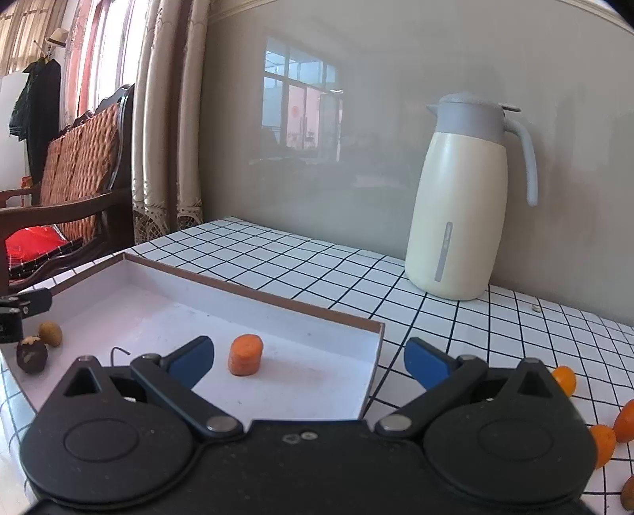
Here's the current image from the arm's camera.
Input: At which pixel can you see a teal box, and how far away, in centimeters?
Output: I can't see the teal box here.
Input: For the log: distance between pixel (x=338, y=101) and pixel (x=470, y=201)? Use centimeters.
Output: 31.2 cm
Input: How far from the camera would you say pixel (x=508, y=140) is? Use centimeters.
Output: 35.3 cm
